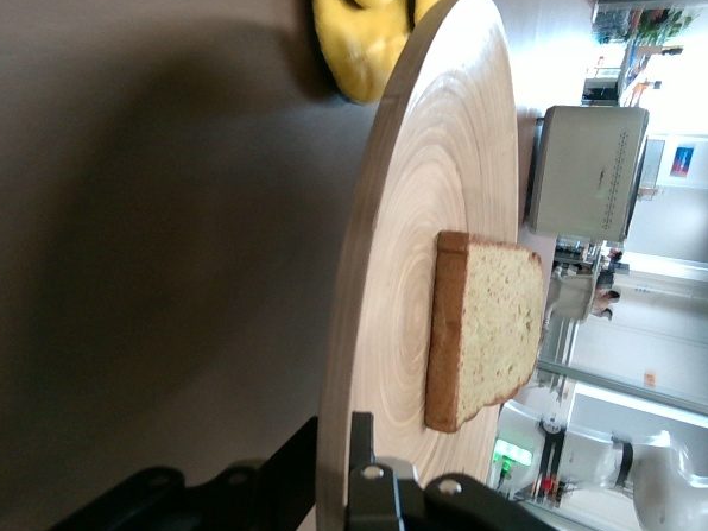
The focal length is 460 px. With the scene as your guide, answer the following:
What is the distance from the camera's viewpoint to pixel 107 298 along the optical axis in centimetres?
16.1

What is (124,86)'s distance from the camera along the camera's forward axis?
6.00 inches

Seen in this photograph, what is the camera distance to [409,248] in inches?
8.66

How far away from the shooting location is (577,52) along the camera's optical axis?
113.7 cm

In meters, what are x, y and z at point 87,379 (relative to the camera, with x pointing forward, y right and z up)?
(0.160, -0.092, -0.039)

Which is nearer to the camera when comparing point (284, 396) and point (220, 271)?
point (220, 271)

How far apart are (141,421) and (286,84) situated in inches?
6.39

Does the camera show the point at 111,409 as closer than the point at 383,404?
Yes

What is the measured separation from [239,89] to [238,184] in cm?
4.0

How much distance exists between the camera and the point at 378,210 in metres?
0.12

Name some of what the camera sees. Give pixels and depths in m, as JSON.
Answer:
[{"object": "bread", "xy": [485, 329], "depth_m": 0.278}]

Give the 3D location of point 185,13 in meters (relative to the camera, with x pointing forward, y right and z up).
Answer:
(0.167, -0.061, 0.091)

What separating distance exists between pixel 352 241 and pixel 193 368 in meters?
0.12

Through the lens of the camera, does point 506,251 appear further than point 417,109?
Yes

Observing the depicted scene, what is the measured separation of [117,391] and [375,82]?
20.3 cm

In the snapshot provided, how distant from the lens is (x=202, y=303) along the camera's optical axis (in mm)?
200

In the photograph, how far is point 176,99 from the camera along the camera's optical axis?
6.71 inches

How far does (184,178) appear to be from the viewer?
0.18 meters
